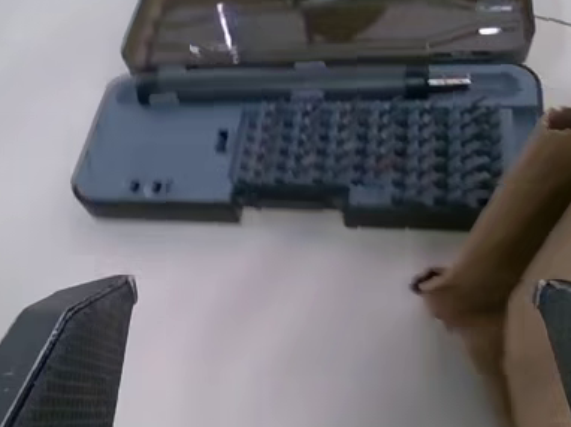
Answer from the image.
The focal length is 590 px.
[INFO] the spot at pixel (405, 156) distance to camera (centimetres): 25
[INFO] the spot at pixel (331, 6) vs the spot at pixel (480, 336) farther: spot at pixel (331, 6)
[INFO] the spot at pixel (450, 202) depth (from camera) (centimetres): 24
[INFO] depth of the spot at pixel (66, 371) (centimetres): 7
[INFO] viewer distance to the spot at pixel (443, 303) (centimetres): 21
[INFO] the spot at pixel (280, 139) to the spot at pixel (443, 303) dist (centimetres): 11
